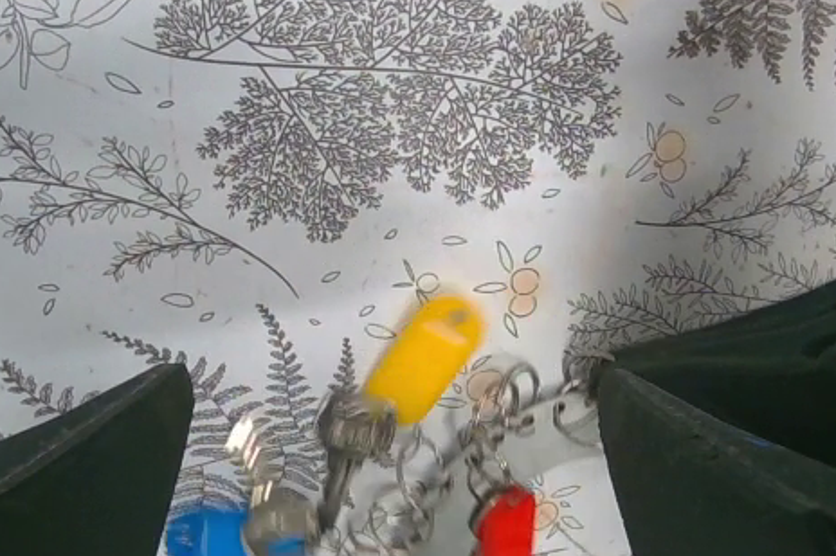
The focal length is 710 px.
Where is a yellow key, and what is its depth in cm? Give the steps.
Pixel: (435, 346)
Opposite edges: (391, 403), (468, 301)
Size in the image = sqrt((468 - 391)**2 + (403 - 301)**2) = 128 px
Real size ~ 4.0 cm
Depth = focal length * real size / size in the image = 710 * 4.0 / 128 = 22.2 cm
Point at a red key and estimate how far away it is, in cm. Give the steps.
Pixel: (507, 522)
Opposite edges: (479, 540), (533, 544)
Size in the image = sqrt((533 - 479)**2 + (544 - 540)**2) = 54 px
Real size ~ 2.0 cm
Depth = focal length * real size / size in the image = 710 * 2.0 / 54 = 26.3 cm
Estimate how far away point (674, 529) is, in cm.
10.8
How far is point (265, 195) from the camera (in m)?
0.195
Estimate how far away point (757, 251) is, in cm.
23.8
